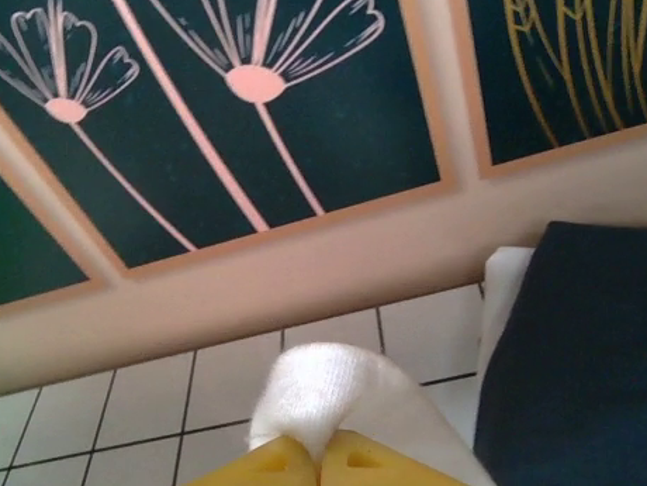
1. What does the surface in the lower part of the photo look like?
It is a white surface with dark grid lines, like tiles.
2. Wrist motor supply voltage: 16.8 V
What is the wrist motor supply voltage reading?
16.8 V
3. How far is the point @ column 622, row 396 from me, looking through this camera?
Approx. 30 cm.
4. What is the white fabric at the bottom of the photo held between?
the yellow gripper jaws
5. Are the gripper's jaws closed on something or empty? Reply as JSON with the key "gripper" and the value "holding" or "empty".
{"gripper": "holding"}
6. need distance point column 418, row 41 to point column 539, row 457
Approx. 28 cm.
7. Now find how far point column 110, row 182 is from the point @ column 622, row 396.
Approx. 41 cm.
